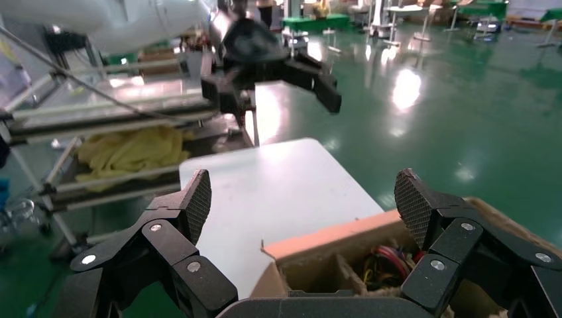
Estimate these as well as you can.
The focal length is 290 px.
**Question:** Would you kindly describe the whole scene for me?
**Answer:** A black two-fingered gripper is seen up close above a white tabletop and a cardboard box with wires inside. Another robot arm with a dark gripper reaches in from the top, and a metal rack holding a yellowish cloth stands on the left. Behind them is a large indoor space with a shiny floor and more tables in the distance.

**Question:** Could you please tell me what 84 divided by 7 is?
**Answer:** 84 divided by 7 is 12.

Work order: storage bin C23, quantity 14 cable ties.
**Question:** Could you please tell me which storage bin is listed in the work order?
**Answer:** The storage bin listed is C23.

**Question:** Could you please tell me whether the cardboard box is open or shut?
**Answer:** The cardboard box is open at the top.

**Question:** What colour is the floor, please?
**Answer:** Glossy green

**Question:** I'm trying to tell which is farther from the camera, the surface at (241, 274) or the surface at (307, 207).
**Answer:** the surface at (307, 207)

